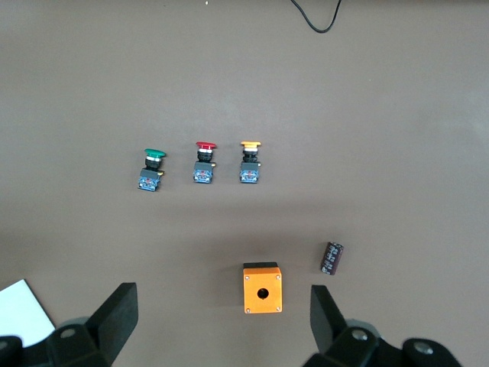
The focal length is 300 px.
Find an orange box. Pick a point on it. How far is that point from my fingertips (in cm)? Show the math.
Where the fingertips would meet: at (226, 292), depth ≈ 16.4 cm
Orange box: at (262, 277), depth ≈ 55.9 cm
Ahead = object depth - fingertip depth = 55.9 - 16.4 = 39.5 cm
Right of the fingertips ≈ 4.1 cm
Down from the fingertips ≈ 11.5 cm
Distance = sqrt(ahead^2 + right^2 + down^2) = sqrt(39.5^2 + 4.1^2 + 11.5^2) = 41.3 cm
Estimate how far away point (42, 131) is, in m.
0.578
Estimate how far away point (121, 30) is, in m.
0.563
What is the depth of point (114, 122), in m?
0.581
